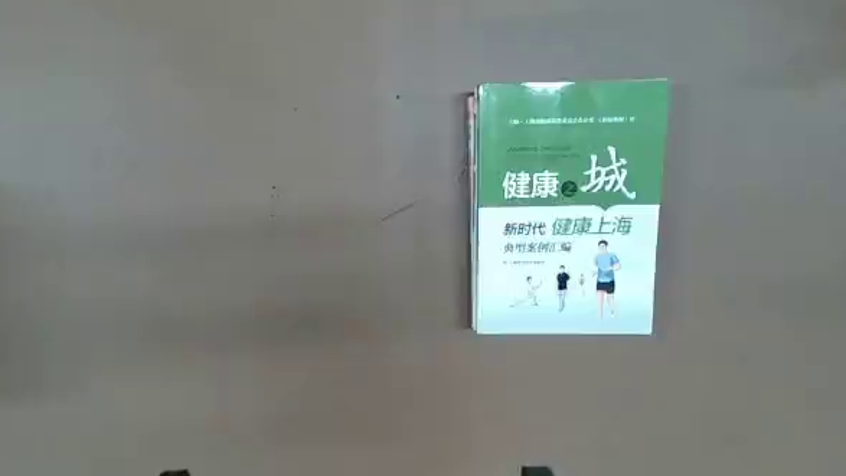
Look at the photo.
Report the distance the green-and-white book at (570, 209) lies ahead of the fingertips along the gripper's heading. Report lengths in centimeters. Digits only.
38

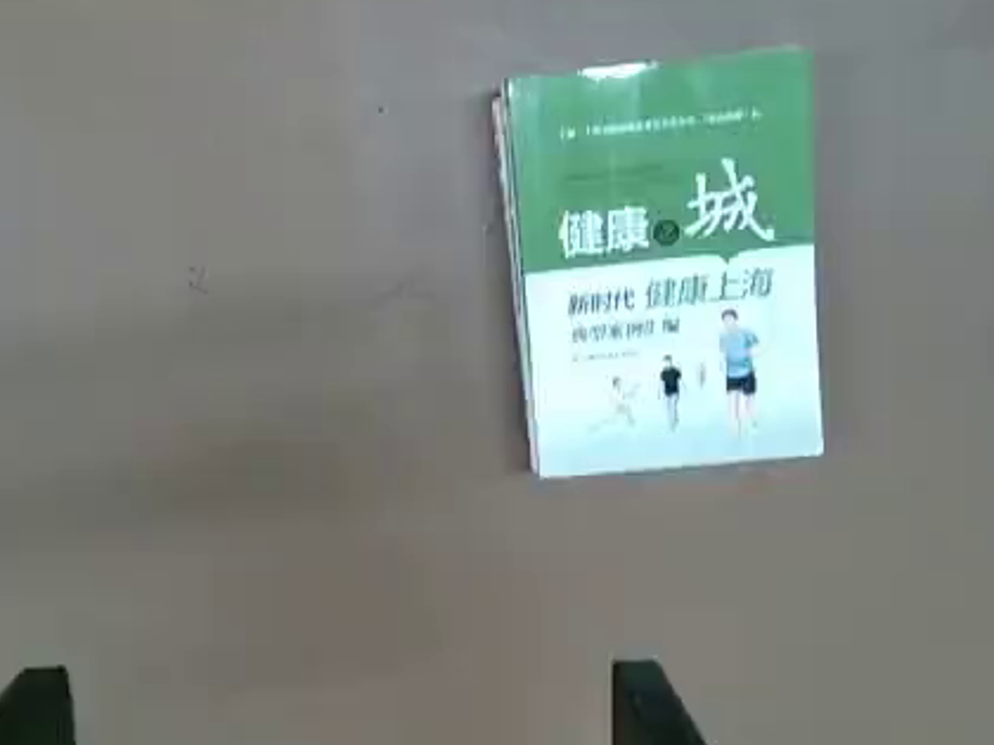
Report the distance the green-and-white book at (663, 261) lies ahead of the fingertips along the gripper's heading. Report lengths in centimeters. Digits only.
39

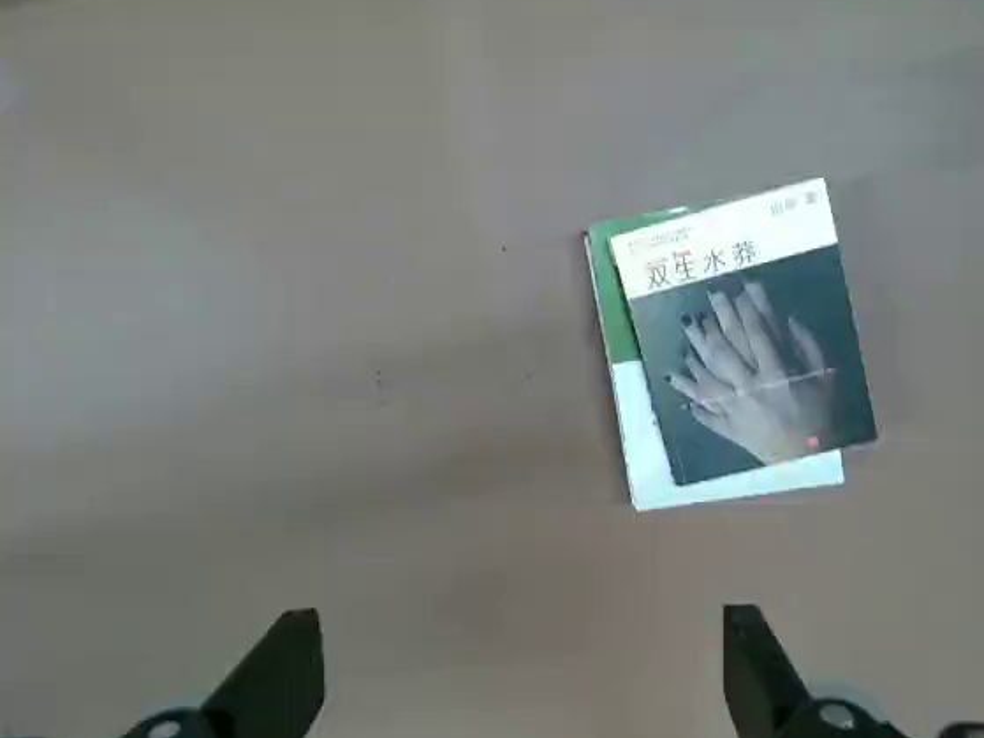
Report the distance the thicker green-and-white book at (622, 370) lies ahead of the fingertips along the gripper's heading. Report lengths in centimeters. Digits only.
40

